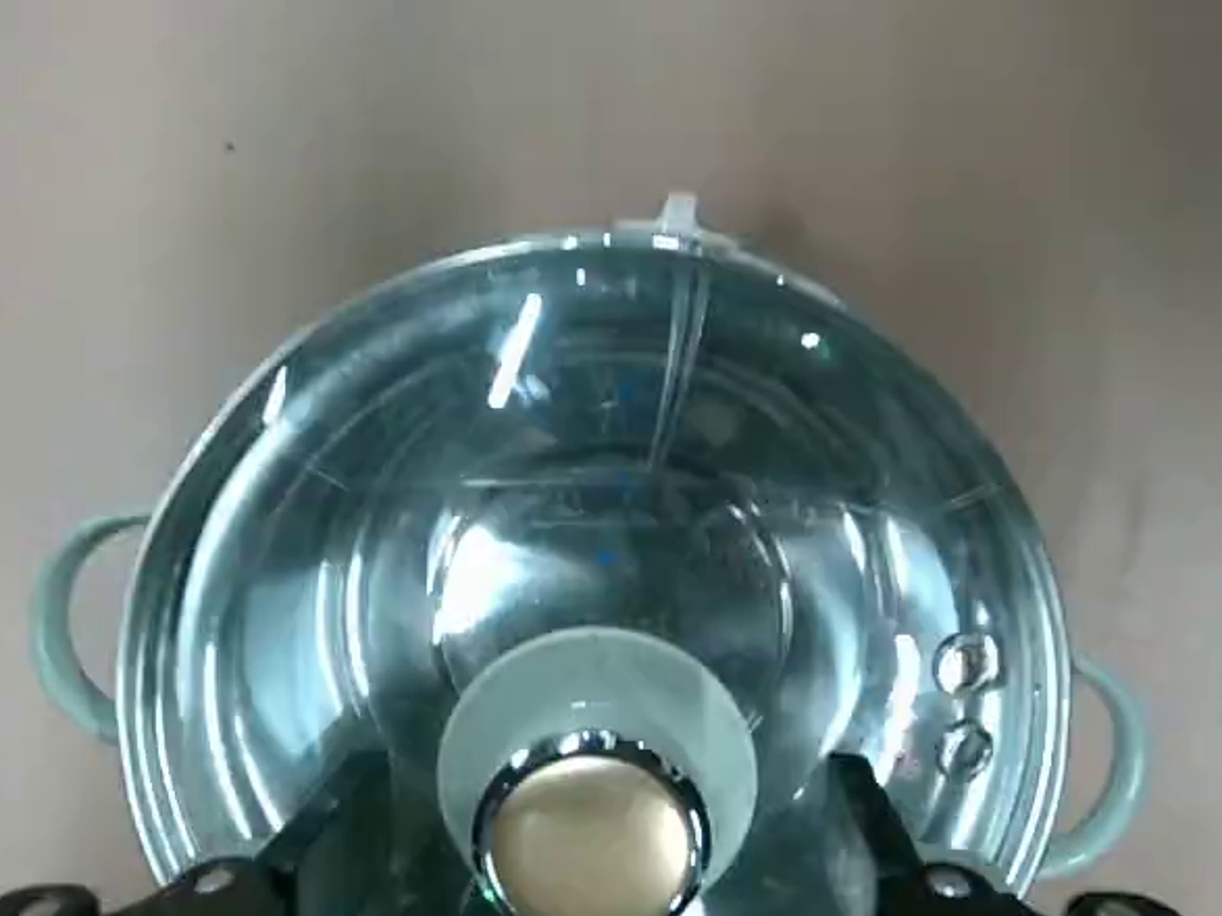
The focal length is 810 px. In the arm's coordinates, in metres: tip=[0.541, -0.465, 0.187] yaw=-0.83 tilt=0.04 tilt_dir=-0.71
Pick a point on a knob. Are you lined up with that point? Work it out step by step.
Knob: pixel (590, 823)
Going straight down, the gripper lands at: (612, 773)
Offset right in the picture ≈ -0.003 m
Offset up in the picture ≈ 0.003 m
Picture right, in the arm's axes = (cos(yaw), sin(yaw)) = (cos(-0.83), sin(-0.83)) = (0.675, -0.738)
Picture up, in the arm's axes = (-sin(yaw), cos(yaw)) = (0.738, 0.675)
Move = offset right · picture right + offset up · picture up = -0.003 · (0.675, -0.738) + 0.003 · (0.738, 0.675) = (0.000, 0.004) m
Goal = tip + move = (0.541, -0.465) + (0.000, 0.004) = (0.541, -0.461) m
Length of the move = √(0.000² + 0.004²) = 0.004 m
Lined up (within 0.02 m)? 0.004 < 0.02, so yes
